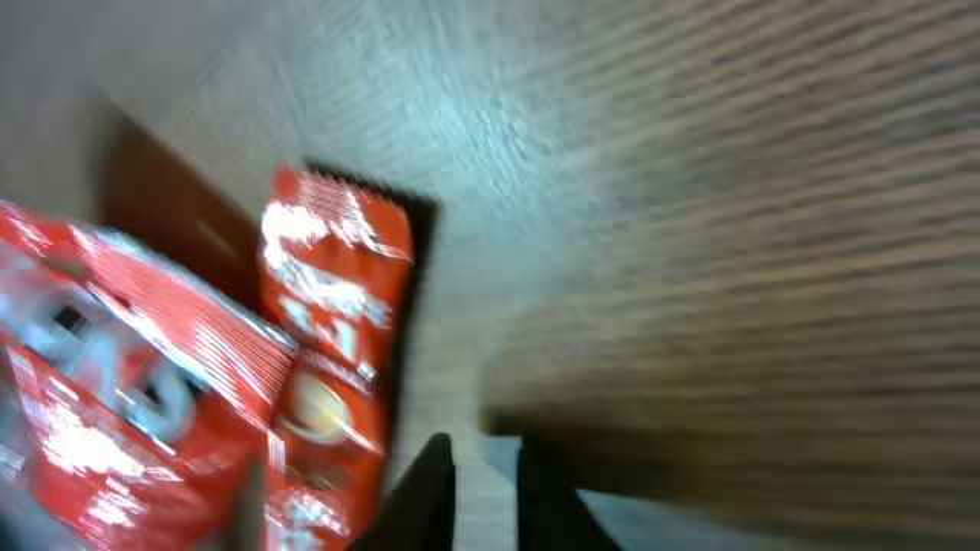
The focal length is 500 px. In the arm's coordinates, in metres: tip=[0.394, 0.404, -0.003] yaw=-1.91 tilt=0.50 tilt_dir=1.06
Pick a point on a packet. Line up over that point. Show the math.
Packet: at (334, 257)
Going straight down, the gripper lands at: (494, 443)
Error right in the picture ≈ -0.029 m
Error up in the picture ≈ 0.037 m
Picture right, in the arm's axes = (cos(yaw), sin(yaw)) = (cos(-1.91), sin(-1.91)) = (-0.333, -0.943)
Picture up, in the arm's axes = (-sin(yaw), cos(yaw)) = (0.943, -0.333)
Move = error right · picture right + error up · picture up = -0.029 · (-0.333, -0.943) + 0.037 · (0.943, -0.333) = (0.045, 0.015) m
New position = tip + move = (0.394, 0.404) + (0.045, 0.015) = (0.439, 0.419) m
Distance to move = √(0.045² + 0.015²) = 0.047 m
Already lined up (within 0.02 m)? 0.047 ≥ 0.02, so no
